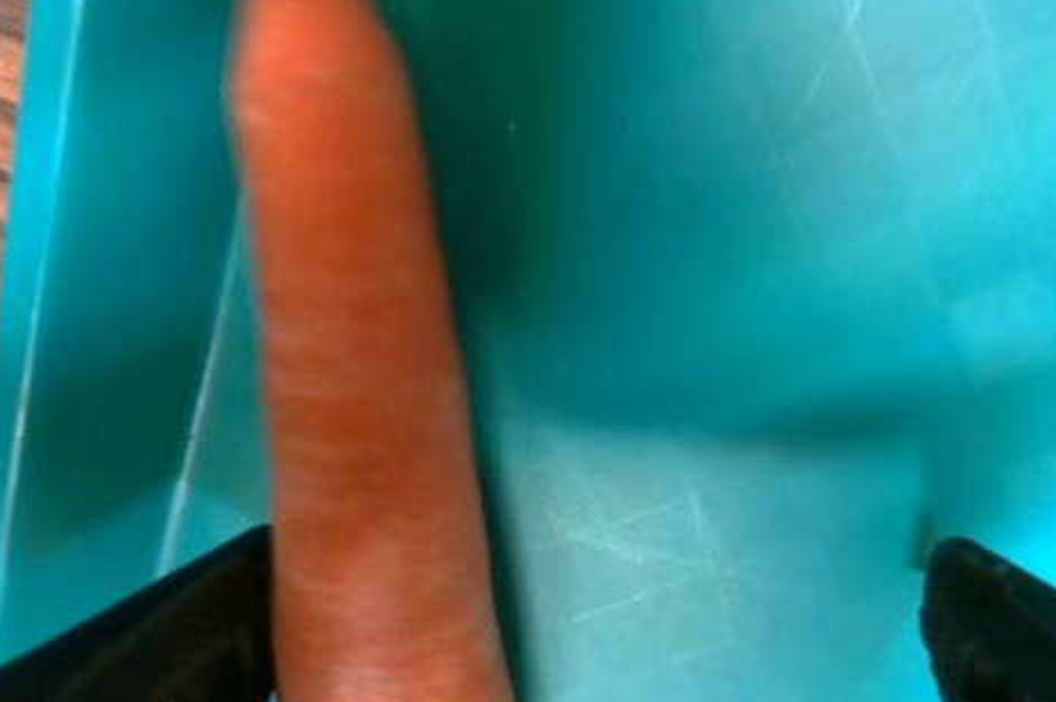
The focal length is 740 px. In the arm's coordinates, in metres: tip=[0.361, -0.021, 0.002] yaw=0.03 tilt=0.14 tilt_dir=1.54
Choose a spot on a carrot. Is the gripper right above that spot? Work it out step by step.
Carrot: pixel (388, 644)
Where the gripper would land: (607, 537)
Error right in the image ≈ -0.023 m
Error up in the image ≈ 0.004 m
Image right, in the arm's axes = (cos(yaw), sin(yaw)) = (cos(0.03), sin(0.03)) = (1.000, 0.030)
Image up, in the arm's axes = (-sin(yaw), cos(yaw)) = (-0.030, 1.000)
Move = error right × image right + error up × image up = -0.023 × (1.000, 0.030) + 0.004 × (-0.030, 1.000) = (-0.023, 0.003) m
Target = tip + move = (0.361, -0.021) + (-0.023, 0.003) = (0.338, -0.018) m
Distance to move = √((-0.023)² + 0.003²) = 0.023 m
Lined up (within 0.02 m)? 0.023 ≥ 0.02, so no
